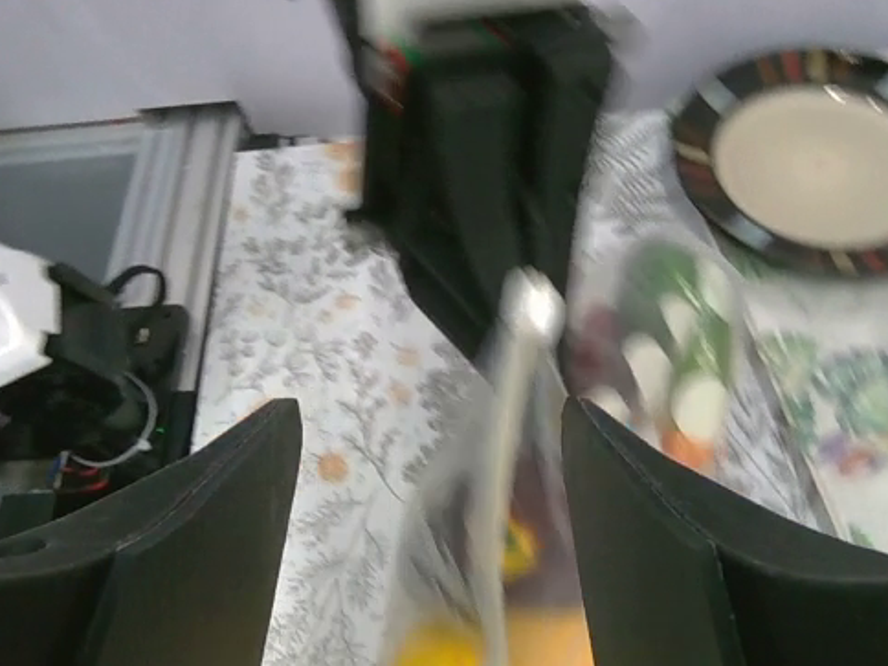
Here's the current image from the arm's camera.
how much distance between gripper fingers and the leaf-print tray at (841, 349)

roughly 16.7 inches

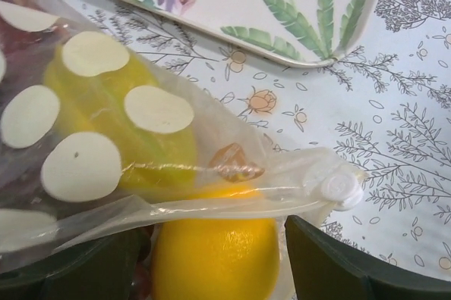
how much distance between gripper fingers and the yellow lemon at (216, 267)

roughly 0.9 inches

